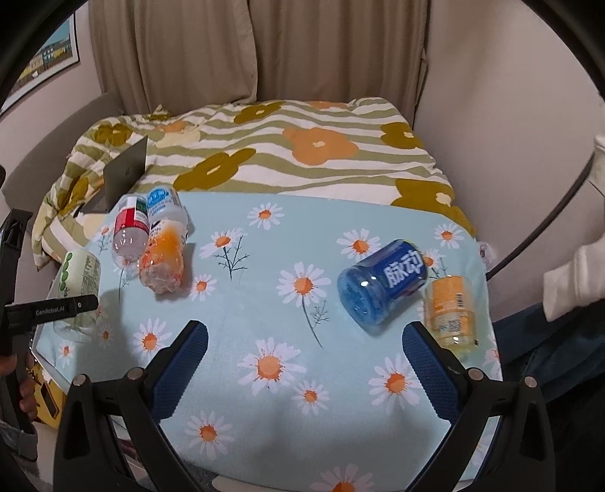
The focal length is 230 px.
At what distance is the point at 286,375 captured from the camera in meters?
0.215

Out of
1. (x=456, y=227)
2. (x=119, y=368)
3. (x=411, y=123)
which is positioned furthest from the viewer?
(x=411, y=123)

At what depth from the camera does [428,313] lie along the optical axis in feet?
0.744

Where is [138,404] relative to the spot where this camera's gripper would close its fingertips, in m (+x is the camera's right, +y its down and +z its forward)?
(-0.052, 0.009, -0.082)

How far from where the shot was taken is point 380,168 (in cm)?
70.1

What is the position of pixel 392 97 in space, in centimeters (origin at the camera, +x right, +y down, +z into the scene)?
(55.7, -101.3, 113.0)

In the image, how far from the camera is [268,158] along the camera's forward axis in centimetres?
70.8

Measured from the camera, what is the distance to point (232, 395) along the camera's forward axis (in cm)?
20.0

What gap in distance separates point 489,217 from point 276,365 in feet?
2.672

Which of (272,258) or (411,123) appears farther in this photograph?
(411,123)

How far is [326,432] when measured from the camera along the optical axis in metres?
0.179

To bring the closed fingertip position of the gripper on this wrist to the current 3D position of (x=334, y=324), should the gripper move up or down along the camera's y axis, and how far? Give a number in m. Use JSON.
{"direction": "down", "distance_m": 0.036}

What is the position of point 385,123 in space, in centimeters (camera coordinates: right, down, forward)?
(38.3, -63.2, 91.8)

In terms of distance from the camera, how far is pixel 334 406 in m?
0.195

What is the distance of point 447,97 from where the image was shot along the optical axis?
2.453 ft

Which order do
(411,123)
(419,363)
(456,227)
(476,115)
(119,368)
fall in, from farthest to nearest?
(411,123), (476,115), (456,227), (119,368), (419,363)

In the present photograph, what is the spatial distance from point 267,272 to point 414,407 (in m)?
0.235

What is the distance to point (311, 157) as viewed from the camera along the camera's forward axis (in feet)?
2.503

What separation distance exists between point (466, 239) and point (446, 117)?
91.5 cm

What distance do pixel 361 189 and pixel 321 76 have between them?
1.108m

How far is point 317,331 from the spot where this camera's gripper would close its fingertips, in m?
0.123

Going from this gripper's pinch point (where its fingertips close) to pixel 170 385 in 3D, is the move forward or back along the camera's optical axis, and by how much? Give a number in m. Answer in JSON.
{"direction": "back", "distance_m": 0.061}

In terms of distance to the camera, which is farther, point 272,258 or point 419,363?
point 272,258

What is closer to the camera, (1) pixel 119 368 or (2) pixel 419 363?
(2) pixel 419 363

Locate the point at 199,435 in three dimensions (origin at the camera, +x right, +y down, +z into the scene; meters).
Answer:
(-0.108, 0.183, 0.169)

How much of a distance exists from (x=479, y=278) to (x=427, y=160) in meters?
0.652

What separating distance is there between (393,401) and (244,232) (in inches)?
11.27
